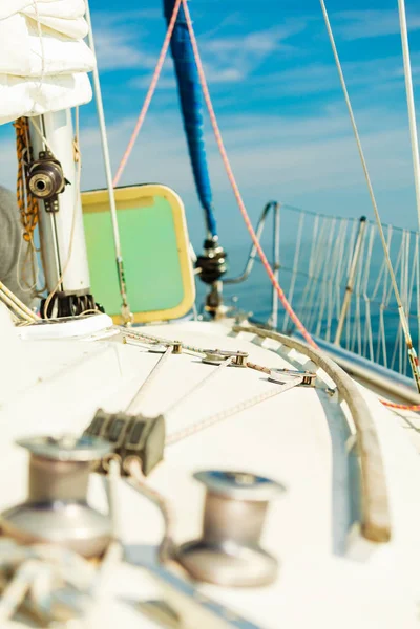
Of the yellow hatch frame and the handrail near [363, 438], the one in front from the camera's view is the handrail.
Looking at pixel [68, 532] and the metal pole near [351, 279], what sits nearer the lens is pixel [68, 532].
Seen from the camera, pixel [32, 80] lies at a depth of 9.5ft.
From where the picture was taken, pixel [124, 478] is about 6.7ft away.
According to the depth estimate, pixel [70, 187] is 10.9ft from the camera.
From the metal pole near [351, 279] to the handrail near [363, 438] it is 8.7ft.
